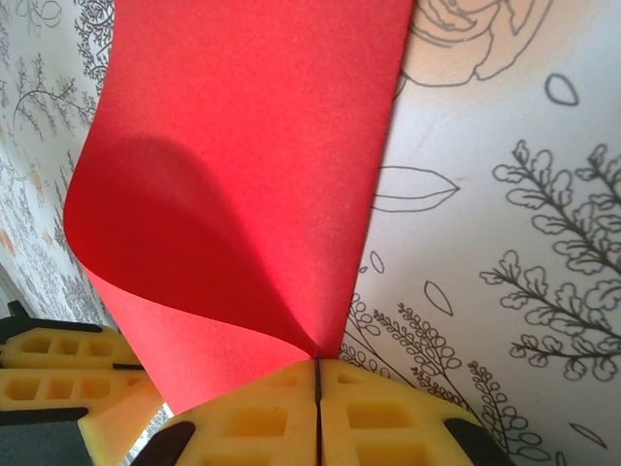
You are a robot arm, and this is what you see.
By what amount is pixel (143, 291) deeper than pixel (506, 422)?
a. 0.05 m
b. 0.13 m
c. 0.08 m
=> a
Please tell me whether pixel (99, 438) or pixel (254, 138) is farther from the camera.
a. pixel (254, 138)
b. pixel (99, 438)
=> b
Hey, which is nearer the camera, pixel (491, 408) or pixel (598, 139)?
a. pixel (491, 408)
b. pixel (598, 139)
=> b
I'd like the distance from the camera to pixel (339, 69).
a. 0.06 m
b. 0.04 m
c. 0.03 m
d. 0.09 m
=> a
